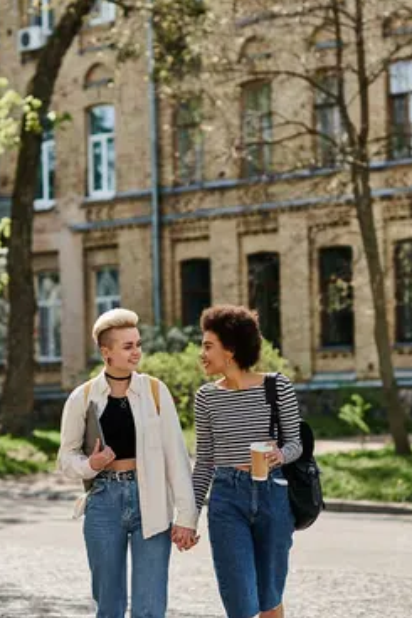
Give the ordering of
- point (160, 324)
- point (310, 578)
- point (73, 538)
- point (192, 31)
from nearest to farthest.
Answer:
point (310, 578)
point (73, 538)
point (192, 31)
point (160, 324)

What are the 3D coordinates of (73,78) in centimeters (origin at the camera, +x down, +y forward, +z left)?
(-599, 4763, 344)

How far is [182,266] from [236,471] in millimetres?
37142

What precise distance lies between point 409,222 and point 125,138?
905cm

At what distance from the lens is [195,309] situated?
45077 mm

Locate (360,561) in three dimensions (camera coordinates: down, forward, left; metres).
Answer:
(2.17, 15.79, -1.33)

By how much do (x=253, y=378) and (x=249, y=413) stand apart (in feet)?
0.55

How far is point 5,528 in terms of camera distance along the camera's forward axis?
19856 mm

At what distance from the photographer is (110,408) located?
319 inches

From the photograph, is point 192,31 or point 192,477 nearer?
point 192,477

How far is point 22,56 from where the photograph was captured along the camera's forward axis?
162 feet

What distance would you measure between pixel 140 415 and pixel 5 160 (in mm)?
42081

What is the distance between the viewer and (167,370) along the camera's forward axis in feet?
104

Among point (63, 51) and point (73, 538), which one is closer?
point (73, 538)

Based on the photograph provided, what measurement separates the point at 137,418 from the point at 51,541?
1030cm

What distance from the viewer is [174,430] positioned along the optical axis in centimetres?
800

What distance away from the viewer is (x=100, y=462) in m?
7.91

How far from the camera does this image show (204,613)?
12.1 metres

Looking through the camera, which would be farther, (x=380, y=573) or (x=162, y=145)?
(x=162, y=145)

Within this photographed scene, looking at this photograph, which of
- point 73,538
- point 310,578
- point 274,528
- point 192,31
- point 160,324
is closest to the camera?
point 274,528

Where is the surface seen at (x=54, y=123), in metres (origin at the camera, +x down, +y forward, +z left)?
(-3.22, 31.87, 2.63)

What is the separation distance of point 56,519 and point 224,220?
22914 mm

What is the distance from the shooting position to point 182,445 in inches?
315
